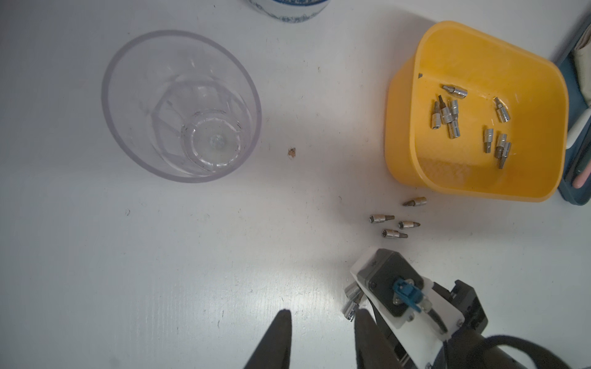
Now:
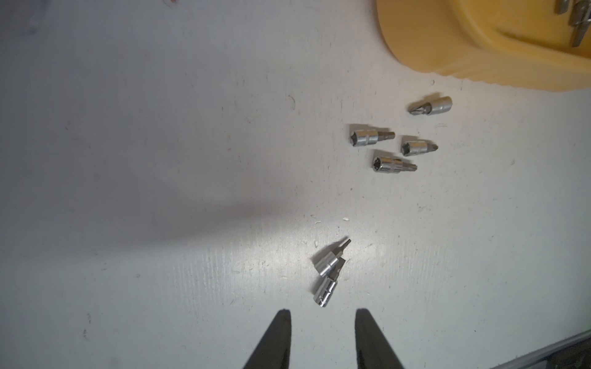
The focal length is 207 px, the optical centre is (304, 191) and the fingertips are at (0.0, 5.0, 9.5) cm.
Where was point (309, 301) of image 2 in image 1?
[341, 317]
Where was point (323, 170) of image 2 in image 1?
[353, 235]
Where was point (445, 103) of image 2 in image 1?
[422, 200]
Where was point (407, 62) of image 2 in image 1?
[399, 180]
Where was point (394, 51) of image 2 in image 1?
[394, 175]
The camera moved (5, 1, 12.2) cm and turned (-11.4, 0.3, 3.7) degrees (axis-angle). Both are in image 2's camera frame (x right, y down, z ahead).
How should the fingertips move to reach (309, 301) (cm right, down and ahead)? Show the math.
In image 1: (341, 317)
Lens distortion: small, but non-square pixels can throw off triangulation
Estimated depth ≈ 16.9 cm
Right of the camera ≈ 0.3 cm
Down from the camera ≈ 8.4 cm
From the fingertips = (right, down, depth) − fingertips = (0.3, 8.4, 16.9) − (0.0, 5.0, 9.5) = (0.3, 3.4, 7.4) cm
Would closing now pinch that exact spot? no
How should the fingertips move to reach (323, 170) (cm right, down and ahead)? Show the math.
In image 1: (353, 235)
Lens distortion: small
Without the rotation = (353, 235) rotated by (11.4, -0.3, -3.7) degrees = (352, 190)
Parallax in x = 352 − 323 = 29 px
Pixels from centre = 352 − 304 = 48 px
Depth = (focal length × move right − pixels from centre × move ahead) ÷ parallax = (207 × 5 − 48 × 12.2) ÷ 29 = (1035 − 585.6) ÷ 29 = 449.4 ÷ 29 = 15.5 cm
Right of the camera = (x − centre x) × depth ÷ focal length = (323 − 304) × 15.5 ÷ 207 = 1.4 cm
Down from the camera = (y − centre y) × depth ÷ focal length = (170 − 191) × 15.5 ÷ 207 = -1.6 cm
From the fingertips = (right, down, depth) − fingertips = (1.4, -1.6, 15.5) − (0.0, 5.0, 9.5) = (1.4, -6.6, 6.0) cm
Would closing now pinch that exact spot? no
